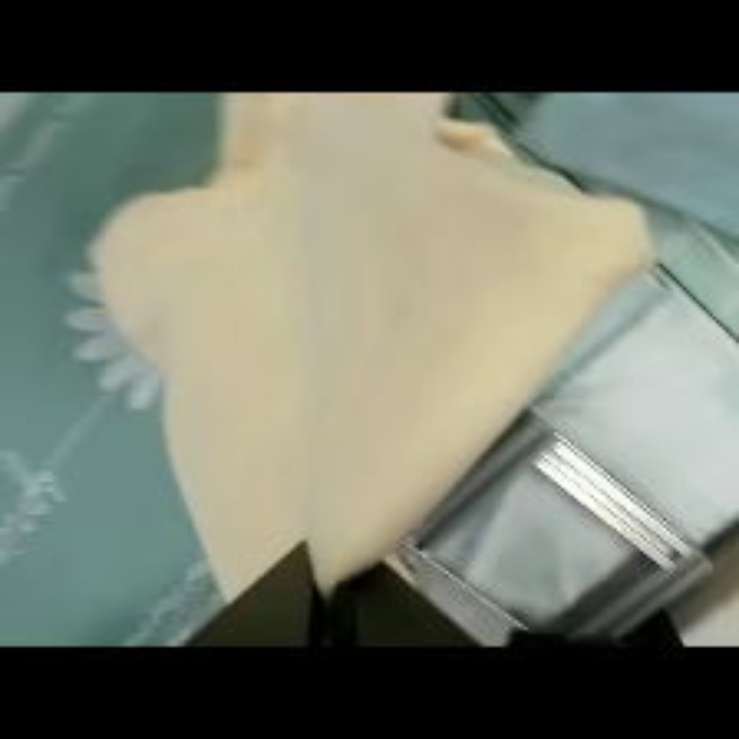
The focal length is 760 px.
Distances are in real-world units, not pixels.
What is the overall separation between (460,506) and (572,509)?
0.231 feet

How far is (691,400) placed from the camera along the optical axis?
0.451 metres

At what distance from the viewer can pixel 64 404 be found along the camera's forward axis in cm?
46.6

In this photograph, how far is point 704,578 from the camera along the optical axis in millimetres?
490

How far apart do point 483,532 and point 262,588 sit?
35.3 centimetres

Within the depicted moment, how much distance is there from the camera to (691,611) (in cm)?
49.9

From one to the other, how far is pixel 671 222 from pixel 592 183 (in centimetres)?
5.0

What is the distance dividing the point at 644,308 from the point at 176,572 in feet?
1.103

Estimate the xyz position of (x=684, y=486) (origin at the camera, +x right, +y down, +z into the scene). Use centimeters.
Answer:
(22.6, 4.7, 47.0)

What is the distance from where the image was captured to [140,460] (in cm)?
47.8

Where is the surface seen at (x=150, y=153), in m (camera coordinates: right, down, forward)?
(-0.093, -0.140, 0.411)

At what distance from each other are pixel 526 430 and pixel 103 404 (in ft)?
0.852

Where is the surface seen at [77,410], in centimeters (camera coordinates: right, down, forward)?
(-15.0, 0.0, 46.8)

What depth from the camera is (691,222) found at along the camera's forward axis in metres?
0.416

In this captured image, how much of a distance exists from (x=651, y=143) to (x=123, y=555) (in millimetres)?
402

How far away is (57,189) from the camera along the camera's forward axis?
42.2 cm

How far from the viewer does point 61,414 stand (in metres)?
0.469

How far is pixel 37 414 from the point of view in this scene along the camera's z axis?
46.9cm
